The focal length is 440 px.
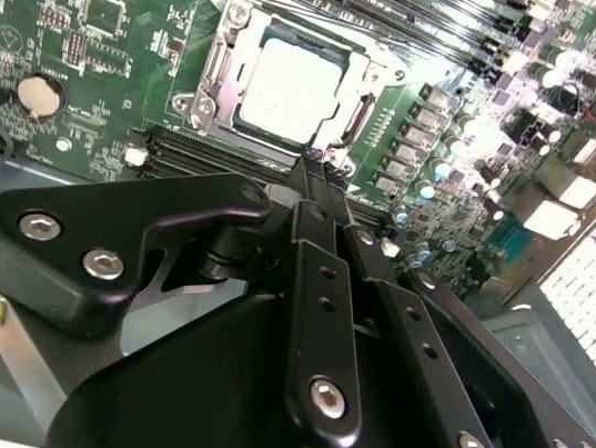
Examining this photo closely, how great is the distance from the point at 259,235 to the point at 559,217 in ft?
0.612

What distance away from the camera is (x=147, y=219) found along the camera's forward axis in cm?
8.4

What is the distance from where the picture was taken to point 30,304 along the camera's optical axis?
68mm

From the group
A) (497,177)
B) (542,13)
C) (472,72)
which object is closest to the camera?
(542,13)

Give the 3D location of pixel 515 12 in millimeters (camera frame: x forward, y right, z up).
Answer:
(196, 97, 94)

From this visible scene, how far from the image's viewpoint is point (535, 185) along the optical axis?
240 mm

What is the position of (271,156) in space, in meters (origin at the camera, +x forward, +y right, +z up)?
(0.235, -0.014, 0.036)

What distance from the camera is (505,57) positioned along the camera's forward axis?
197 mm

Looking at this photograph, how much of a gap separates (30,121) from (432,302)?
21.7cm

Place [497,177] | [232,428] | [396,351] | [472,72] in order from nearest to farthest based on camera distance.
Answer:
[232,428]
[396,351]
[472,72]
[497,177]

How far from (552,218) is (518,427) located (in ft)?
0.564

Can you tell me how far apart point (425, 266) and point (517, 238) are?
5.5 centimetres

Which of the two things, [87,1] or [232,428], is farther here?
[87,1]

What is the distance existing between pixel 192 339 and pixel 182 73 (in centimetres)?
17.2

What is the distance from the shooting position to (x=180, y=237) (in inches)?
3.70

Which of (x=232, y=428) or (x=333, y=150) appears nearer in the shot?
(x=232, y=428)

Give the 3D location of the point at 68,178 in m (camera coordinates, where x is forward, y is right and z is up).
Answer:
(0.238, -0.127, 0.025)

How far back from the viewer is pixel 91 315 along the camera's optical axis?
0.067 metres

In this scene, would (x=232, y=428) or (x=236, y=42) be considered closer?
(x=232, y=428)

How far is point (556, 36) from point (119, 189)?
213mm

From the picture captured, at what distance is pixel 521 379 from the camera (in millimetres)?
95

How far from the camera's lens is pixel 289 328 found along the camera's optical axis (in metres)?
0.075

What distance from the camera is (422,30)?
7.96 inches
